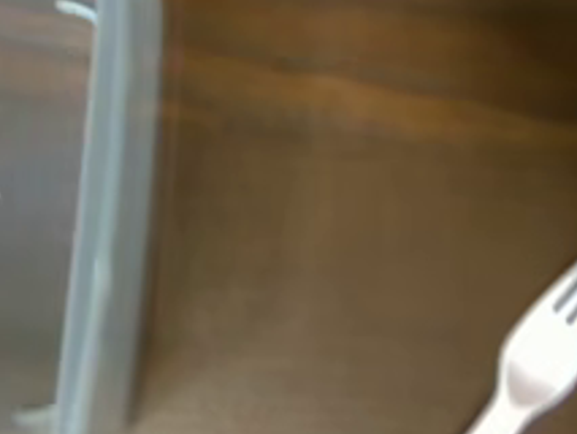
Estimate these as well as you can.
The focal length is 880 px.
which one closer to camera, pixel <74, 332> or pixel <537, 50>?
pixel <74, 332>

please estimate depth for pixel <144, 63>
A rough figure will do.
about 31 centimeters

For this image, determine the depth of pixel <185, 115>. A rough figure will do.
about 31 centimeters

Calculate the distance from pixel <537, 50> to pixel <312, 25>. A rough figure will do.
about 8 centimeters

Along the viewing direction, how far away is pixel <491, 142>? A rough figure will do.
about 30 centimeters

